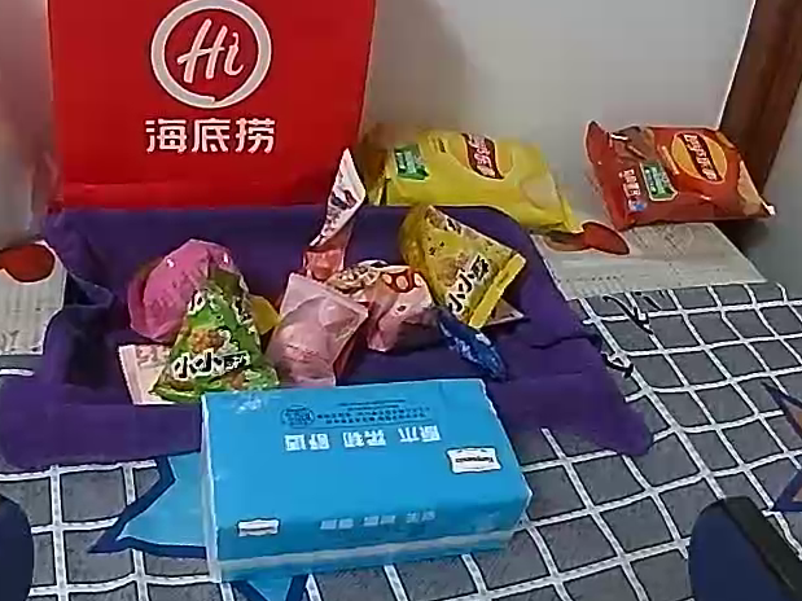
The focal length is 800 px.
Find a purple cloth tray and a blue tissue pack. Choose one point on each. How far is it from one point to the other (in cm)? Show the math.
Purple cloth tray: pixel (103, 412), depth ~ 40.6 cm
Blue tissue pack: pixel (362, 478), depth ~ 36.9 cm
Offset across the image ~ 14.0 cm
Depth offset = 40.6 - 36.9 = 3.7 cm
Distance = sqrt(offset across the image**2 + depth offset**2) = sqrt(14.0**2 + 3.7**2) = 14.5 cm
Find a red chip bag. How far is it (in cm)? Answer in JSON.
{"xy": [678, 174], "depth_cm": 73.1}
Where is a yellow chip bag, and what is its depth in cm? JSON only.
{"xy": [470, 174], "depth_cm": 67.1}
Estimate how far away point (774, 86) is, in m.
0.760
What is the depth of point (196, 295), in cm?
43.4
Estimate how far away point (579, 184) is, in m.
0.779
